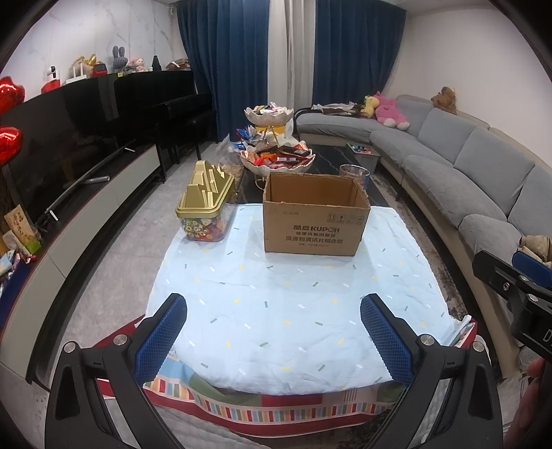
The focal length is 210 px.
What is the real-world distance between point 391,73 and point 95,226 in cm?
365.6

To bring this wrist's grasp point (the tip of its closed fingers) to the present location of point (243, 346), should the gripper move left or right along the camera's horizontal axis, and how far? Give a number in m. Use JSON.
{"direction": "left", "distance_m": 0.055}

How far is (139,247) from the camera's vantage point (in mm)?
1135

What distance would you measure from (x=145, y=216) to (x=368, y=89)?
9.859 ft

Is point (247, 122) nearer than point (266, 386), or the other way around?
point (266, 386)

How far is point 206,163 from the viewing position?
0.52 metres

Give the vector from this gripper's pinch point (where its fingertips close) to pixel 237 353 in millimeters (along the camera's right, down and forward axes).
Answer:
(-65, 181, 207)

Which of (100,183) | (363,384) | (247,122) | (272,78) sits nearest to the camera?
(363,384)

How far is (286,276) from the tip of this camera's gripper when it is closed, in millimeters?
352

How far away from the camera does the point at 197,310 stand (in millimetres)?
404

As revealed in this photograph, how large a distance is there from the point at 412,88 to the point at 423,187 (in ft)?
7.10

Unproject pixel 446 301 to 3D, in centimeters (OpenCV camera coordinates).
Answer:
(90.1, 34.7, 79.0)

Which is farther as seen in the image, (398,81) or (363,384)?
(398,81)

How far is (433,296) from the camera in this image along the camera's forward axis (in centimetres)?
40.1

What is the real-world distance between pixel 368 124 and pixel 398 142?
0.59m

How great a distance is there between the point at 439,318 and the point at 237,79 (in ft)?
9.58

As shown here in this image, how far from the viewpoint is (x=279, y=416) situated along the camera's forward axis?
329 millimetres

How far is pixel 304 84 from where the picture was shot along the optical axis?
7.383ft

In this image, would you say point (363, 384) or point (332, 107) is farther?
point (332, 107)

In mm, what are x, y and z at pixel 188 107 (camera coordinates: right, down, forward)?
(-870, -1306, 1769)

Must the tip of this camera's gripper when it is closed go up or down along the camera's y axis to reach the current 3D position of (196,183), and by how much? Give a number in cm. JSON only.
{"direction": "up", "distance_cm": 16.7}

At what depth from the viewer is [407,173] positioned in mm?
1217

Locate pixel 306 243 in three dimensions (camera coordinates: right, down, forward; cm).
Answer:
(7.8, 2.1, 50.0)

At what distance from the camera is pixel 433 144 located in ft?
4.85

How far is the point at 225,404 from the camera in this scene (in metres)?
0.30

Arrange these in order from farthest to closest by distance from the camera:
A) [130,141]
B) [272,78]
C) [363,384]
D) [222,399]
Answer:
[272,78]
[130,141]
[222,399]
[363,384]

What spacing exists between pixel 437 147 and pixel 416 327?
191.6cm
